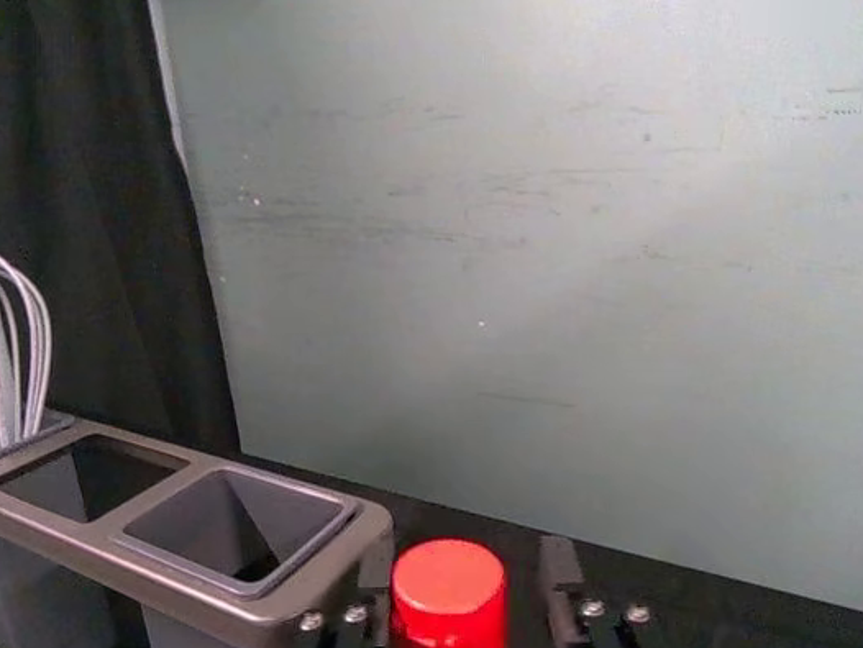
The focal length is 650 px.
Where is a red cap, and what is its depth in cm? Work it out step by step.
Location: (455, 635)
Endpoints: (392, 611), (504, 611)
Size in the image = 504 − 392 = 112 px
Real size ≈ 2.4 cm
Distance from the camera = focal length × real size / size in the image = 650 × 2.4 / 112 = 13.9 cm
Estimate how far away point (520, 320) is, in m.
0.730
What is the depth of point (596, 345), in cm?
70.0
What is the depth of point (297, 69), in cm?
76.1
